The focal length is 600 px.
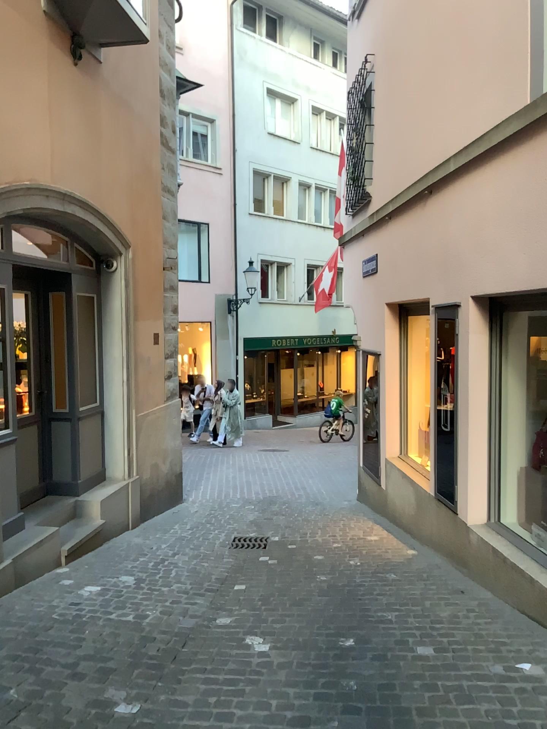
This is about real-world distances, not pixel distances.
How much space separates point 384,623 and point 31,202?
3.70 m

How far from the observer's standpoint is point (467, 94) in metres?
4.47

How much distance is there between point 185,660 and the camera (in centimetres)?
317

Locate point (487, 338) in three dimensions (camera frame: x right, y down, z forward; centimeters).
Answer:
(164, -13, 462)

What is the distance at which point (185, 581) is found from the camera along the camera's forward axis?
451cm

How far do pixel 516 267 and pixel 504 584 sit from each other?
207cm

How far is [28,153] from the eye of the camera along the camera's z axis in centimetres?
436

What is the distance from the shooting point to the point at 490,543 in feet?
13.8

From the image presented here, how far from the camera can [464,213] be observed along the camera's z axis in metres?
4.54

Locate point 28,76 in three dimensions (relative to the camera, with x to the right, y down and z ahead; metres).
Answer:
(-1.78, -2.04, 4.41)

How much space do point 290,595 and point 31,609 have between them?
170 cm

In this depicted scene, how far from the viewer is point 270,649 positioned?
331 cm

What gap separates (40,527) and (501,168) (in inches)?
170

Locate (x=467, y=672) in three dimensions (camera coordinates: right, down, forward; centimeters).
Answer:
(96, 155, 296)

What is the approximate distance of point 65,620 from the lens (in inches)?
145

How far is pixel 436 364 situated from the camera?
498 cm

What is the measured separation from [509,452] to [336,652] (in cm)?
215
